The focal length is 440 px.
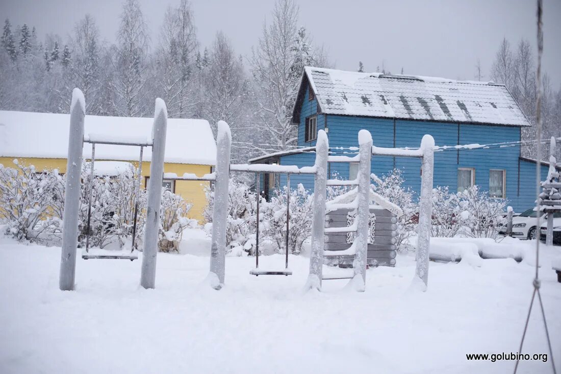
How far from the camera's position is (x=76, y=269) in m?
6.92

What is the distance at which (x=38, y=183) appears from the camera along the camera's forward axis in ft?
32.3

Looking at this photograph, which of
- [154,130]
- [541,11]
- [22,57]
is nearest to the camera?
[541,11]

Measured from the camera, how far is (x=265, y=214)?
997 cm

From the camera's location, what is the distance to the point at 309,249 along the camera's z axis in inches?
415

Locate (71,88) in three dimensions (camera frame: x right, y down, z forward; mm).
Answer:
(-15238, -7163, 31766)

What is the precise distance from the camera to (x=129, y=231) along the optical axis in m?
9.73

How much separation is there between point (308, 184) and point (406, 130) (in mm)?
5691

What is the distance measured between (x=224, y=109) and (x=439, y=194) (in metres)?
19.9

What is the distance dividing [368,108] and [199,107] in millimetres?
20622

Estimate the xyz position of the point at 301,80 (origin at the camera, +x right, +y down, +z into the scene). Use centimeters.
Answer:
(109, -547, 2239)

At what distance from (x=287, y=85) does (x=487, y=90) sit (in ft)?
36.6

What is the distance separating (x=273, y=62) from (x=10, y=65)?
34.0 meters

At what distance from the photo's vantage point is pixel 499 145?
2064 cm

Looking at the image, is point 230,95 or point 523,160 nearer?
point 523,160

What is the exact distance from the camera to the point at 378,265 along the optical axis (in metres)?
8.73

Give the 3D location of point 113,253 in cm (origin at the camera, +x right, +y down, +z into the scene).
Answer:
(-222, 88, 578)

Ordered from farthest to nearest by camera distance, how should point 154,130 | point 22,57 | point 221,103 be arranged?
1. point 22,57
2. point 221,103
3. point 154,130

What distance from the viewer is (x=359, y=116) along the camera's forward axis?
2016cm

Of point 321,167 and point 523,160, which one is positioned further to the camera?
point 523,160

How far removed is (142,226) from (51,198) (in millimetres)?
2181

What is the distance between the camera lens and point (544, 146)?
82.8 feet
